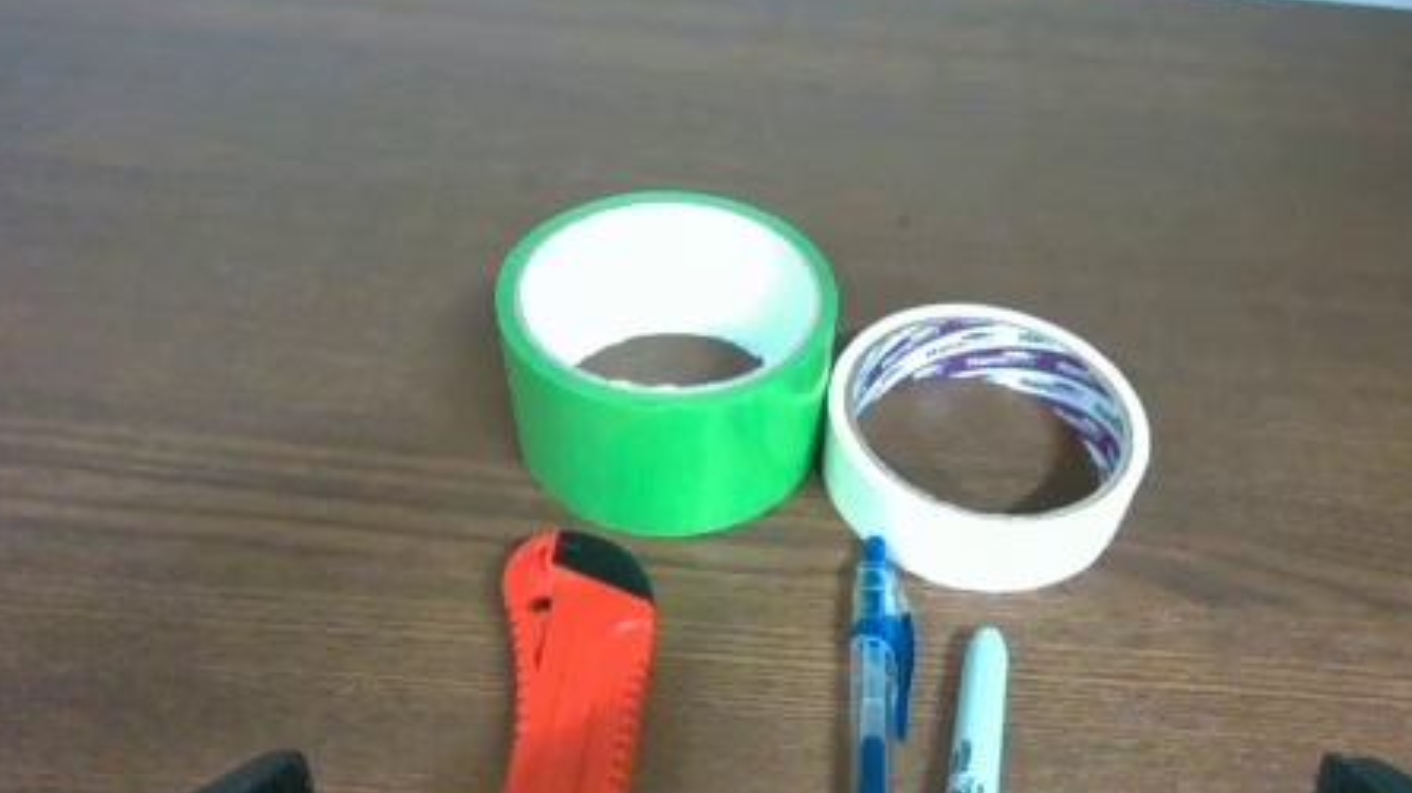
I'm curious how wide the green tape roll is. ~81 mm.
Where along the depth axis is the orange utility knife, counting from the camera? ~247 mm.
